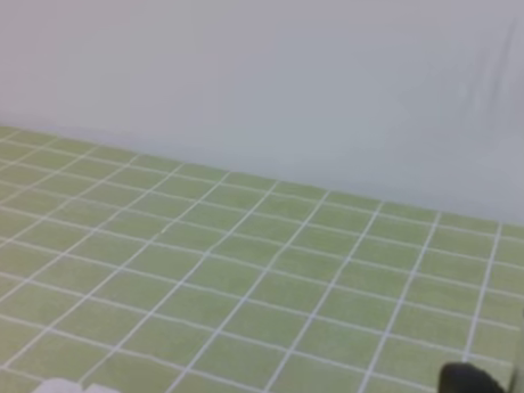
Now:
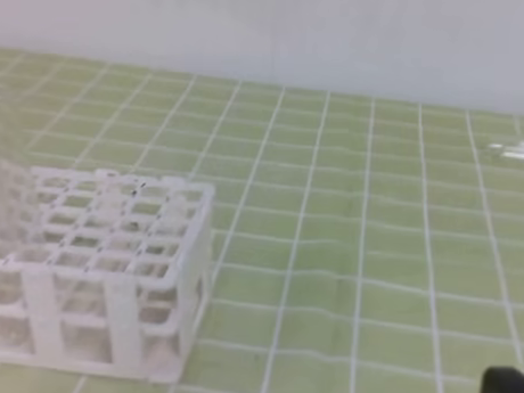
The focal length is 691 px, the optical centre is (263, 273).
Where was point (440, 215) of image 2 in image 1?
out of view
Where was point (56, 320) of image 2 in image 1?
out of view
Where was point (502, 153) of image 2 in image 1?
out of view
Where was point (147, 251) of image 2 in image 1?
out of view
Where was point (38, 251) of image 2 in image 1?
out of view
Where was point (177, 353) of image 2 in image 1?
out of view
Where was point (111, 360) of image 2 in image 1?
out of view
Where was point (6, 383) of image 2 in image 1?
out of view
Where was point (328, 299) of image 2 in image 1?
out of view
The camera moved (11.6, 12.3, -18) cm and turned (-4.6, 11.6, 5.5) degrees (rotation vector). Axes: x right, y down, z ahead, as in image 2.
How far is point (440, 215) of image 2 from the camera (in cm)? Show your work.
In image 1: out of view, so can't triangulate
Depth ≈ 52.0 cm
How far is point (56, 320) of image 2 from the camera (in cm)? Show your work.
In image 1: out of view, so can't triangulate
Depth ≈ 33.9 cm
